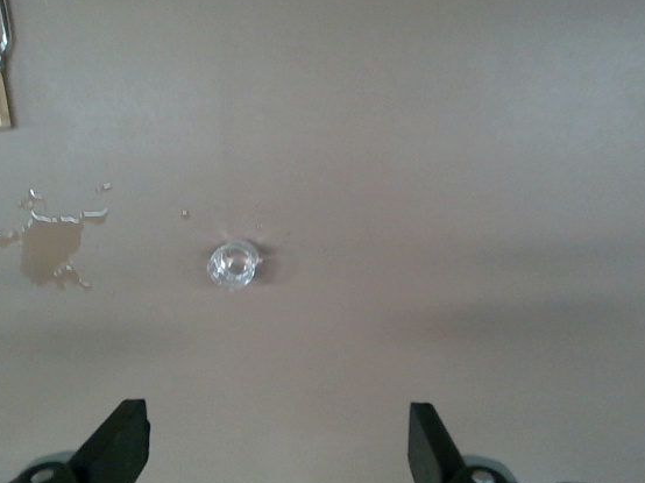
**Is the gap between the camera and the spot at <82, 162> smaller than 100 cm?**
Yes.

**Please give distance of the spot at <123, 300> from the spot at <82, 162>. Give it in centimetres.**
17.4 cm.

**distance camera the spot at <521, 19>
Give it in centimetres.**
48.9 cm.

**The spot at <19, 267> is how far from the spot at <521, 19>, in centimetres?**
65.4 cm.

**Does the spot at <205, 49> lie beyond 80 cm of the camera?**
No.

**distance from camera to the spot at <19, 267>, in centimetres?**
54.8 cm.

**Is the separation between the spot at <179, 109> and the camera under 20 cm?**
No.

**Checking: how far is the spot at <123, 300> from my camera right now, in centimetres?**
55.4 cm.

